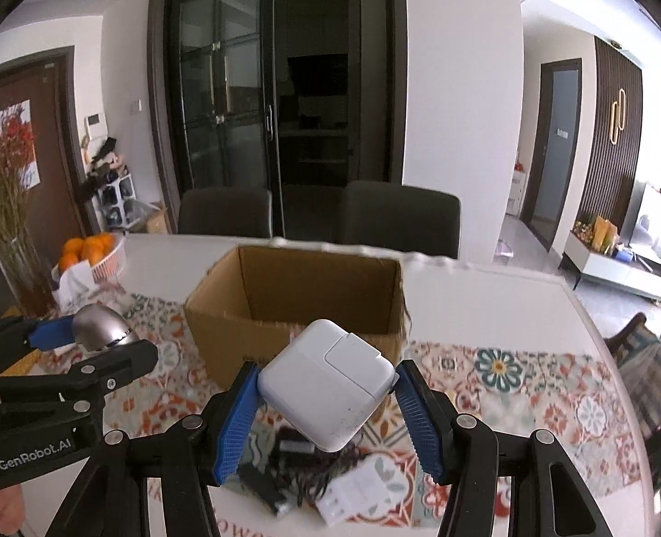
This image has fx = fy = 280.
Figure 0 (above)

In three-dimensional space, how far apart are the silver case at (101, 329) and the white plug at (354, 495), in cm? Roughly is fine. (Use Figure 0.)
approx. 28 centimeters
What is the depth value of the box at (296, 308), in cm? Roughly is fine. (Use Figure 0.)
approx. 43 centimeters
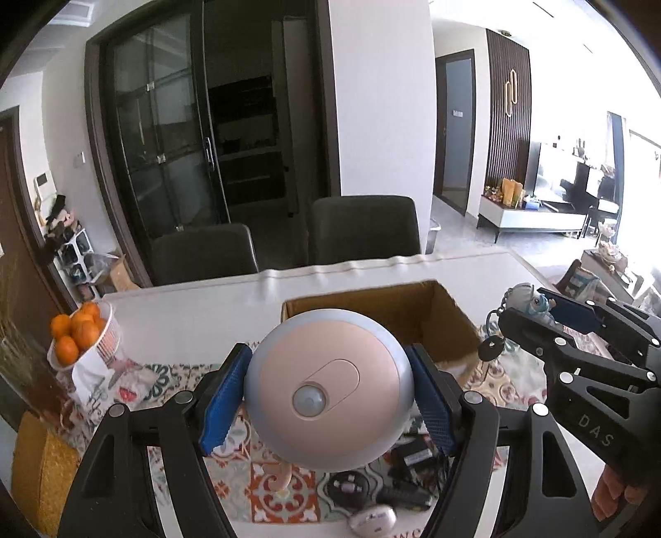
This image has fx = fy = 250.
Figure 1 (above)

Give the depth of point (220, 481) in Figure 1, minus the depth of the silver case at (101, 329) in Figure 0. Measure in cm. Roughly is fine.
15 centimeters
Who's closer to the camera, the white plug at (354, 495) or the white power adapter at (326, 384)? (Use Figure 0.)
the white power adapter
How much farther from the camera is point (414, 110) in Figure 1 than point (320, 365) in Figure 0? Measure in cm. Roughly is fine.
104 centimeters
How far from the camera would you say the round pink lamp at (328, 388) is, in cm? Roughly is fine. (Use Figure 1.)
approx. 8 centimeters
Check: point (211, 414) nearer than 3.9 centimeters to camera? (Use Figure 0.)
no
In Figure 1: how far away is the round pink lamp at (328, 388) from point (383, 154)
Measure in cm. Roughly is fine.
approx. 148 centimeters
